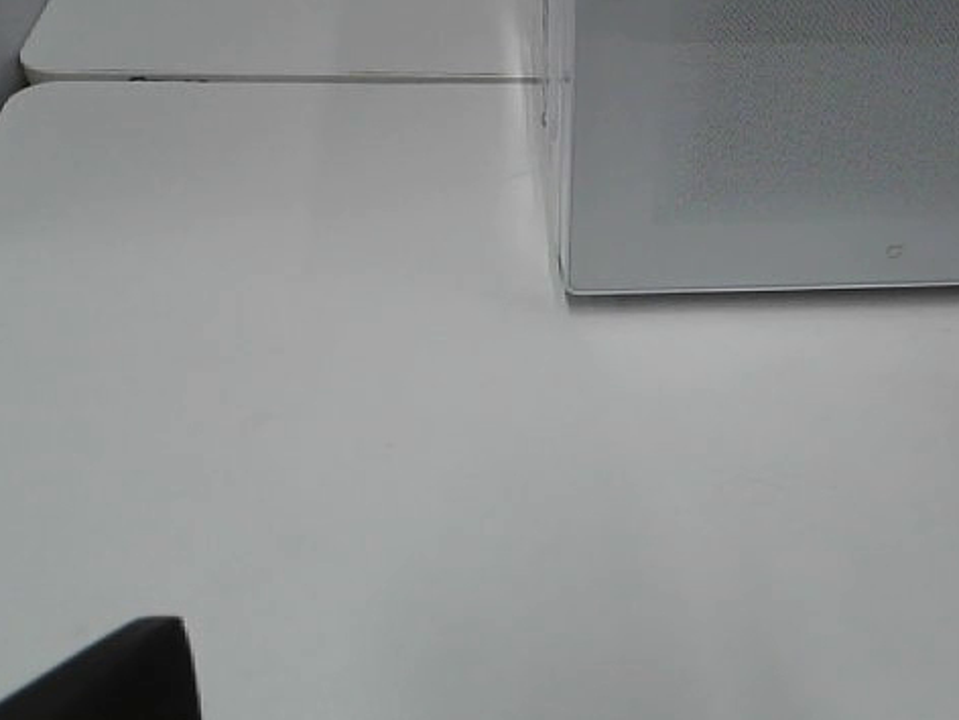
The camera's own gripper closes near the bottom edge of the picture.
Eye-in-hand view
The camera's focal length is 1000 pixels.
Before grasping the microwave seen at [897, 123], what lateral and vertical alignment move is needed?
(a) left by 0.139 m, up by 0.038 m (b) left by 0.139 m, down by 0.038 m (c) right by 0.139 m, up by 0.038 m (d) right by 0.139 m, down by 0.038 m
c
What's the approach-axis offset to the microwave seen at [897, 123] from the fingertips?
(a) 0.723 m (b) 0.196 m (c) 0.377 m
c
